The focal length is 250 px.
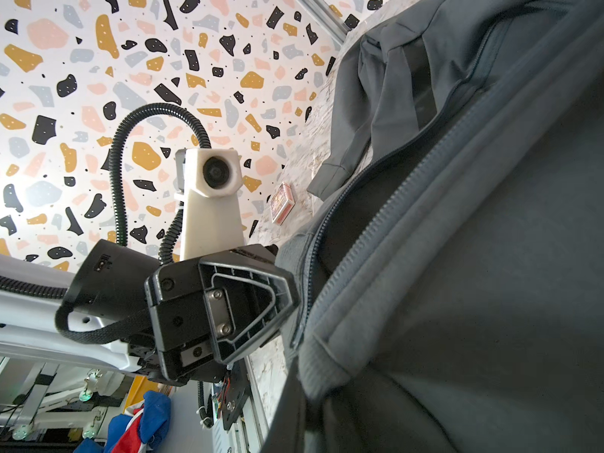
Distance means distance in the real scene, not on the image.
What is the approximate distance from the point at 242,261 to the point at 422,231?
0.383 ft

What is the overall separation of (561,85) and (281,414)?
10.9 cm

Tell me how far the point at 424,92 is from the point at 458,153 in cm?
26.1

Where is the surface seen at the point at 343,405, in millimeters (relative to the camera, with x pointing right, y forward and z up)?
(11, 69, -45)

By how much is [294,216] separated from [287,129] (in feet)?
1.097

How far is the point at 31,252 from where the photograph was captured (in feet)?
1.959

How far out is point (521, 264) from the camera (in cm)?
7.4

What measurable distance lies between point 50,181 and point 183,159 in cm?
61.9

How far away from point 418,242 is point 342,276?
0.025 m

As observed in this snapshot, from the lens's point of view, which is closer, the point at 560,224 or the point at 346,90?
the point at 560,224

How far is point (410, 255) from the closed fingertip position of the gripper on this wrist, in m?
0.055

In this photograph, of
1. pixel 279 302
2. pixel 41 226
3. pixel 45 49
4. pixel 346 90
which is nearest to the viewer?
pixel 279 302

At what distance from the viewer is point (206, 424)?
443 mm

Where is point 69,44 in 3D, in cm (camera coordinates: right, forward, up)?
(-48.4, 55.1, 35.6)

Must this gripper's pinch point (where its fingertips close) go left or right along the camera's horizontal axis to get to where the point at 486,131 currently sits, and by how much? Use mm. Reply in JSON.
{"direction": "right", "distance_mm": 47}

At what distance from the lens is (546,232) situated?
7.1 centimetres

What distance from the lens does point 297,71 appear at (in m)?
0.705

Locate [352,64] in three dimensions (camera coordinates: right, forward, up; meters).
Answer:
(0.088, 0.432, 0.262)

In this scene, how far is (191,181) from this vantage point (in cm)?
17.7

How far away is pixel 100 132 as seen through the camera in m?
0.598

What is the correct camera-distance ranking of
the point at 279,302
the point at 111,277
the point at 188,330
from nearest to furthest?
1. the point at 279,302
2. the point at 188,330
3. the point at 111,277

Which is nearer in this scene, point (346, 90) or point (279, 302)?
point (279, 302)

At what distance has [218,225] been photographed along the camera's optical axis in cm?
19.2

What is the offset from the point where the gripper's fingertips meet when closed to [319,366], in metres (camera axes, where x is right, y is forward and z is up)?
(0.001, -0.022, 0.012)

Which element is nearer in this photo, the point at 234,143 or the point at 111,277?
the point at 111,277

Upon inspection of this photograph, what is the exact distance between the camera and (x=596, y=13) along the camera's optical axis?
61mm

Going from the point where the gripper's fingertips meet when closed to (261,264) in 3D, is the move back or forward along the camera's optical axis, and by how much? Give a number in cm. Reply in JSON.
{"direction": "forward", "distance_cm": 6.0}
